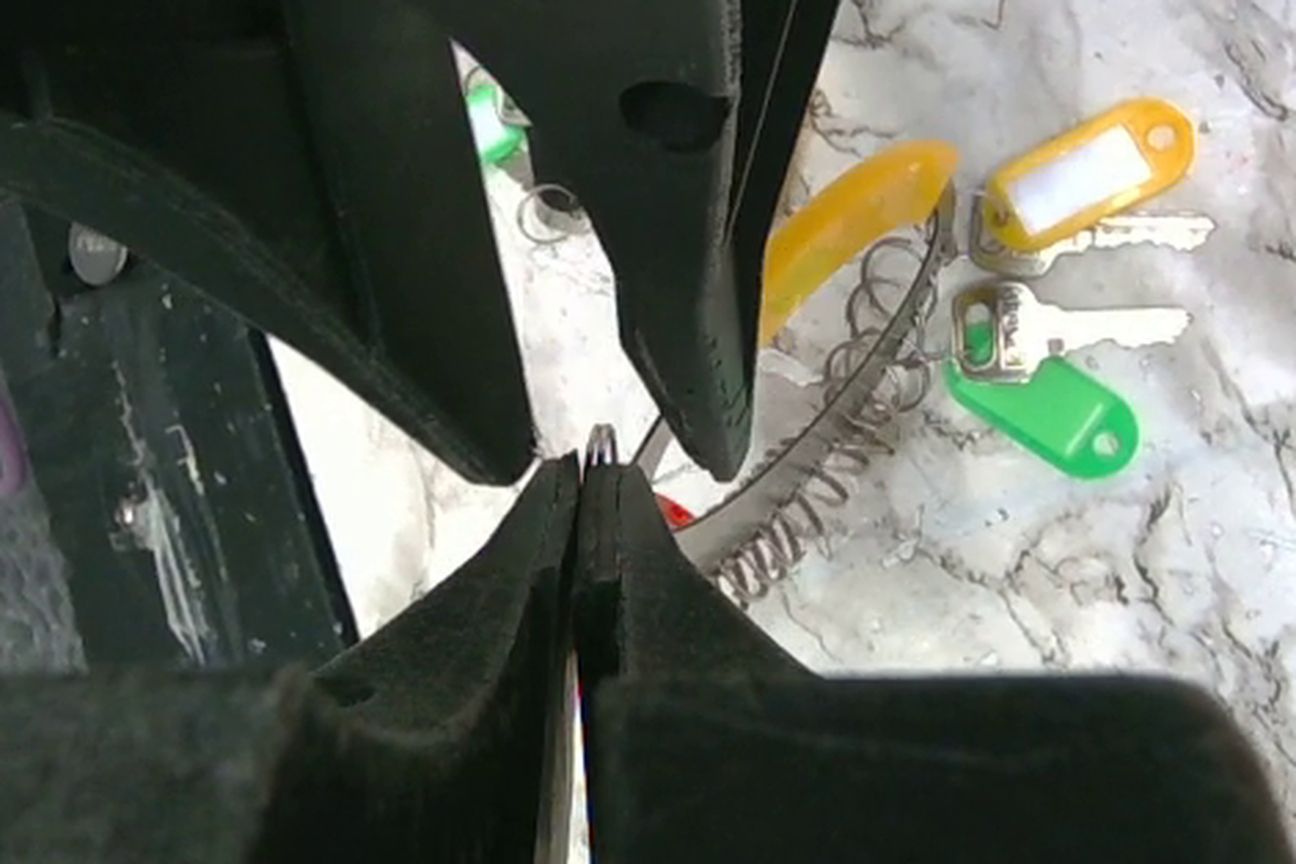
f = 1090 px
- Is the yellow-tagged key located at (1107, 166) too wide to be grasped by fingers that can open only to 0.8 cm?
1: Yes
2: No
- 1
- If the robot picked up the green-tagged key located at (1063, 414), which way would it have to carry it in the image to reach the yellow-tagged key located at (1107, 166), down or up?
1: up
2: down
- 1
